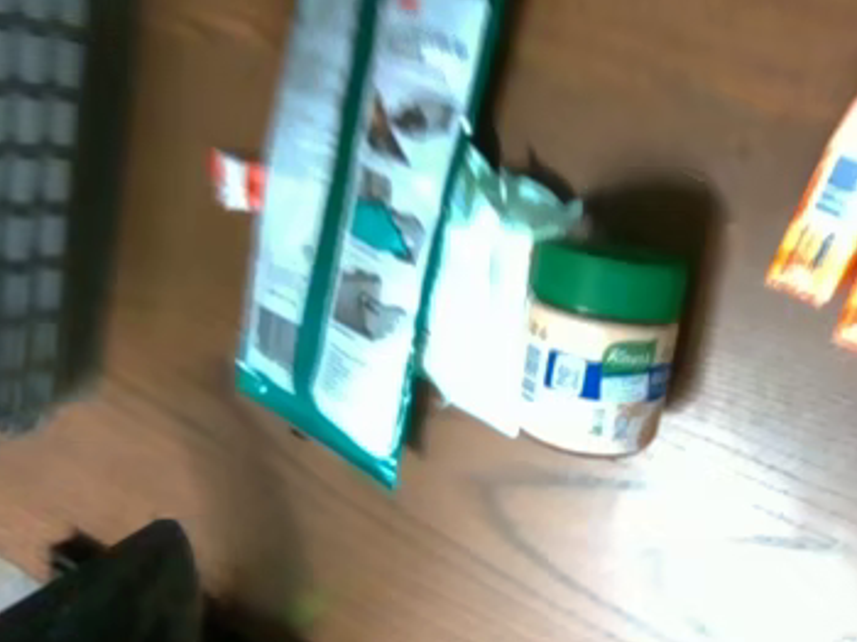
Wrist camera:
need width of the jar located at column 606, row 305
Round it. Answer in a sentence. Answer: The real-world width of the jar located at column 606, row 305 is close to 0.06 meters.
Work out how long the jar located at column 606, row 305 is. Round it. Answer in a sentence. Answer: Lengthwise, the jar located at column 606, row 305 comes in at around 0.09 meters.
How far from the camera would you say the jar located at column 606, row 305 is? Round it. Answer in a sentence. Answer: The image puts the jar located at column 606, row 305 at a depth of 0.32 meters.
